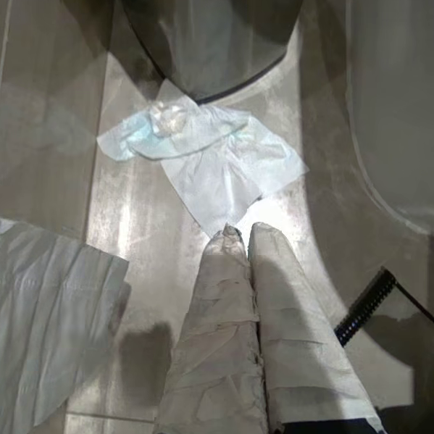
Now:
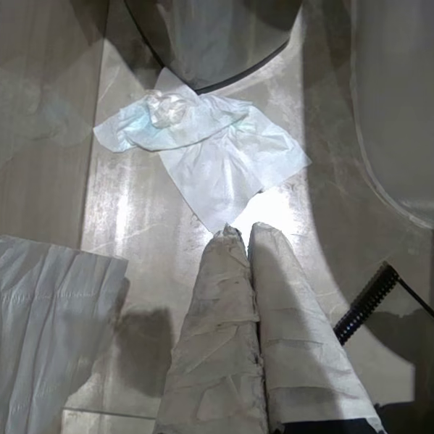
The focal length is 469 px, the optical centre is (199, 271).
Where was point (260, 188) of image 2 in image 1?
[259, 195]
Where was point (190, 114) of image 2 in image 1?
[190, 123]
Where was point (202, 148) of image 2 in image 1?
[203, 156]
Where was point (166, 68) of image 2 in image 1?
[167, 80]
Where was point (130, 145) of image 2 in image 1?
[132, 154]
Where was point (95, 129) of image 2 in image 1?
[98, 139]
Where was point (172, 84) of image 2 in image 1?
[173, 95]
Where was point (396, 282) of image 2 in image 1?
[394, 287]
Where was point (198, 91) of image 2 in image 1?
[198, 102]
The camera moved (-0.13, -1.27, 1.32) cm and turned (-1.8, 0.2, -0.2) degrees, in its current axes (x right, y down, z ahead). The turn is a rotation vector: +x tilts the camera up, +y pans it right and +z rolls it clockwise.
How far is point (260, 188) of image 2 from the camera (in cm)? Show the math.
In image 1: (259, 195)
Lens distortion: small
With the camera's turn undone = (259, 195) rotated by (1.8, -0.2, 0.2) degrees = (258, 180)
Shift in y = 180 - 188 = -8 px, too small to triangulate
Depth ≈ 61.5 cm
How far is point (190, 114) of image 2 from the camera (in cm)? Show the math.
In image 1: (190, 123)
Lens distortion: small
With the camera's turn undone = (190, 123) rotated by (1.8, -0.2, 0.2) degrees = (189, 107)
Shift in y = 107 - 114 = -7 px, too small to triangulate
Depth ≈ 60.4 cm
